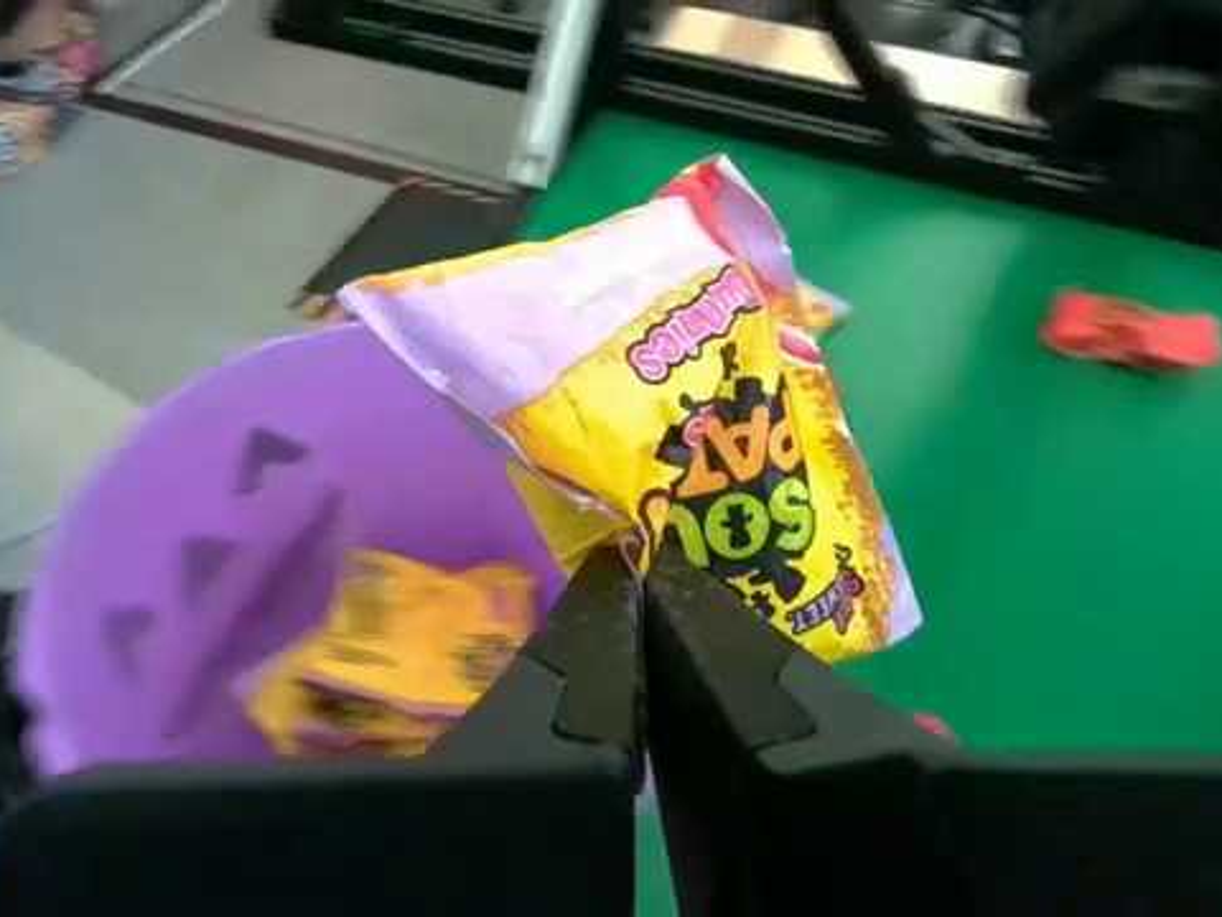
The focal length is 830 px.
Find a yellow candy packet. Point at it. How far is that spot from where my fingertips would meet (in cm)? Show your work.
Where the fingertips would meet: pixel (624, 596), depth ≈ 10.9 cm
Yellow candy packet: pixel (612, 340), depth ≈ 11.7 cm
Ahead = object depth − fingertip depth = 11.7 − 10.9 = 0.8 cm
Right of the fingertips ≈ -0.1 cm
Down from the fingertips ≈ -3.5 cm
Total distance = √(ahead² + right² + down²) = √(0.8² + (-0.1)² + (-3.5)²) = 3.6 cm
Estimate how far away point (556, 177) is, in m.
0.55
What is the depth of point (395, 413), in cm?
29.5
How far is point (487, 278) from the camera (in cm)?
11.6
